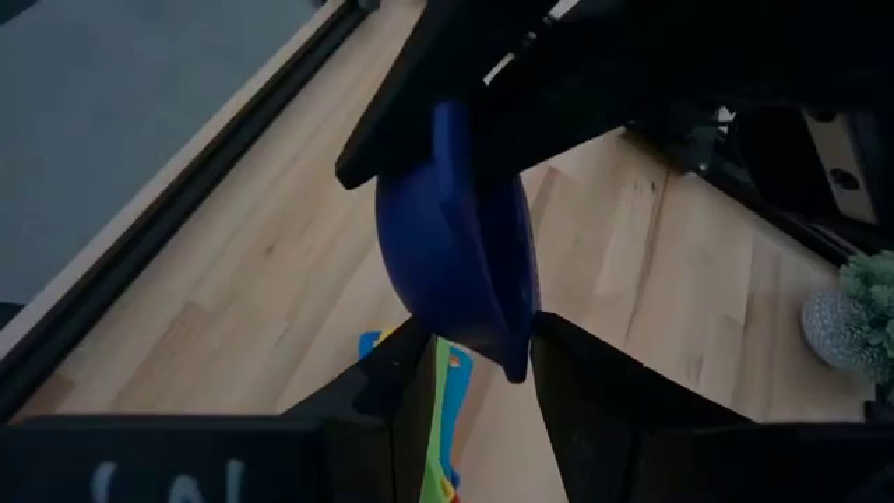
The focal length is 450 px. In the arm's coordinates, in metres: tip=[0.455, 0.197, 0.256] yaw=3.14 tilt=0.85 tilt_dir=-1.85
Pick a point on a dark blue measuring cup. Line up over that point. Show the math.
Dark blue measuring cup: pixel (454, 225)
Spot straight below the gripper: (491, 335)
Gap right in the image ≈ -0.022 m
Gap up in the image ≈ 0.004 m
Image right, in the arm's axes = (cos(yaw), sin(yaw)) = (cos(3.14), sin(3.14)) = (-1.000, 0.002)
Image up, in the arm's axes = (-sin(yaw), cos(yaw)) = (-0.002, -1.000)
Move = gap right · image right + gap up · image up = -0.022 · (-1.000, 0.002) + 0.004 · (-0.002, -1.000) = (0.022, -0.004) m
Target = tip + move = (0.455, 0.197) + (0.022, -0.004) = (0.477, 0.193) m
Length of the move = √(0.022² + (-0.004)²) = 0.022 m
Lined up before the move (within 0.02 m)? 0.022 ≥ 0.02, so no
